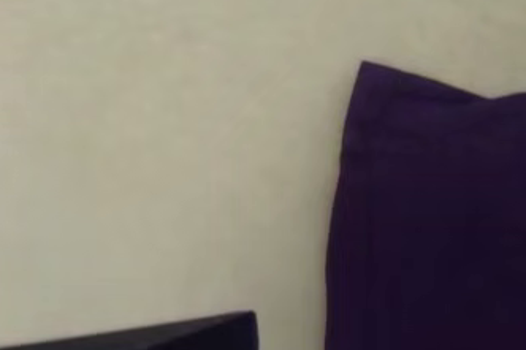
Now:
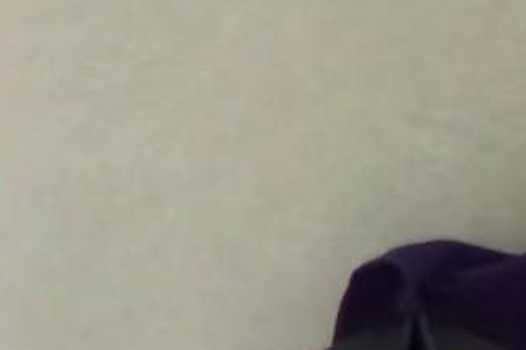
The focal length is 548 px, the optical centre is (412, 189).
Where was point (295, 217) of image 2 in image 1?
[316, 60]
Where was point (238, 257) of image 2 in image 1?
[263, 90]
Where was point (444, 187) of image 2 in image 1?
[445, 47]
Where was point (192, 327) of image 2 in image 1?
[215, 151]
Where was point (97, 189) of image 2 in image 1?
[124, 29]
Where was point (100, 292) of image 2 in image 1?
[122, 121]
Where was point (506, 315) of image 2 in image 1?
[498, 152]
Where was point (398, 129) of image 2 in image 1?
out of view
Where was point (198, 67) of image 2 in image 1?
out of view
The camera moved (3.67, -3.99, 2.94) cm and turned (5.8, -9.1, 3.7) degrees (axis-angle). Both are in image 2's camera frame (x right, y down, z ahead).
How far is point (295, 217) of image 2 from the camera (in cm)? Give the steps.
In image 1: (316, 60)
Lens distortion: small
With the camera's turn undone = (316, 60) rotated by (-5.8, 9.1, -3.7) degrees = (399, 122)
Shift in x = 399 - 295 = 104 px
Pixels from centre = 399 - 412 = -13 px
Depth = (focal length × move right - pixels from centre × move ahead) / shift = (548 × 3.67 - (-13) × 2.94) / 104 = (2011.16 - (-38.22)) / 104 = 2049.38 / 104 = 19.7 cm
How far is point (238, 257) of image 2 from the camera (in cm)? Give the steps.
In image 1: (263, 90)
Lens distortion: too large to triangulate
Depth ≈ 19.4 cm
